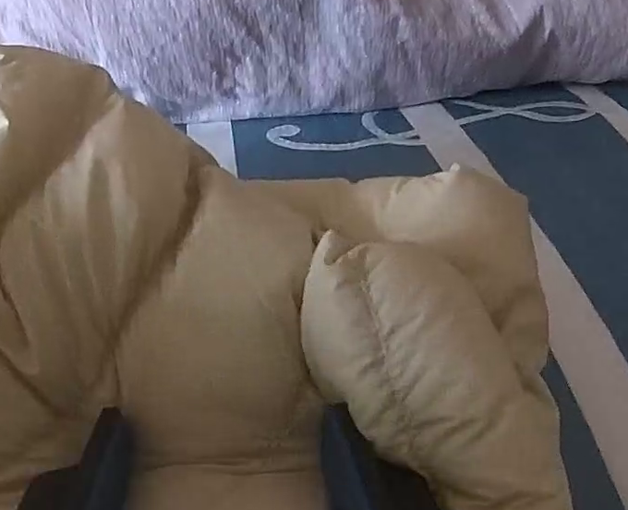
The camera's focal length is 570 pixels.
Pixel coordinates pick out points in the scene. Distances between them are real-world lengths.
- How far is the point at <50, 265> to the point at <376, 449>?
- 3.0 inches
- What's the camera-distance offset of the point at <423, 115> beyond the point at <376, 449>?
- 9.0 inches
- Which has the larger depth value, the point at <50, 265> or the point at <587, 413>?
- the point at <587, 413>
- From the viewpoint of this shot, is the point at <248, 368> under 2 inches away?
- no
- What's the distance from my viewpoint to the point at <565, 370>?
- 7.2 inches
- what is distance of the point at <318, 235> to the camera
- 5.0 inches
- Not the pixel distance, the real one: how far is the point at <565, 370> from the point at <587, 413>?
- 0.8 inches
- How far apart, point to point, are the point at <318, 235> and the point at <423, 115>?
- 9.1 inches
